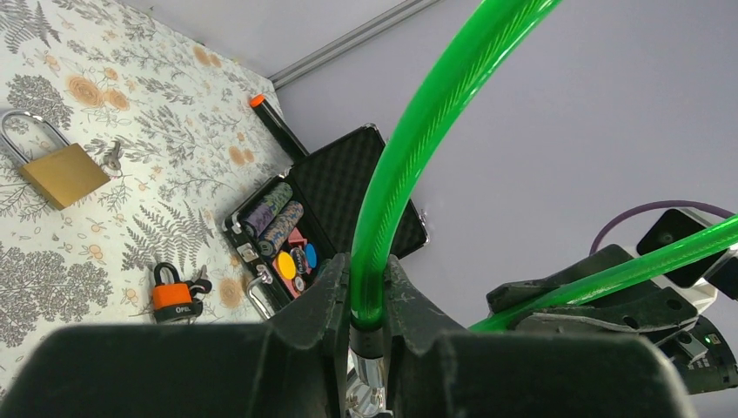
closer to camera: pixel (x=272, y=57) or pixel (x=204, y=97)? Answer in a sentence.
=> In the depth comparison of pixel (x=272, y=57) and pixel (x=204, y=97), the closer one is pixel (x=204, y=97).
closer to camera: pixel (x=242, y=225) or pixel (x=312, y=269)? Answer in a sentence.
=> In the depth comparison of pixel (x=242, y=225) and pixel (x=312, y=269), the closer one is pixel (x=242, y=225).
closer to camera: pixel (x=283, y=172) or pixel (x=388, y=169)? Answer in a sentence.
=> In the depth comparison of pixel (x=283, y=172) and pixel (x=388, y=169), the closer one is pixel (x=388, y=169).
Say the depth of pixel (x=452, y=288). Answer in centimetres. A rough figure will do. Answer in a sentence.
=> The distance from the camera to pixel (x=452, y=288) comes out to 86 cm.
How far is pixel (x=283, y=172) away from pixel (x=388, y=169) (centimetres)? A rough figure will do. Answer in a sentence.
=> Pixel (x=283, y=172) and pixel (x=388, y=169) are 68 cm apart.
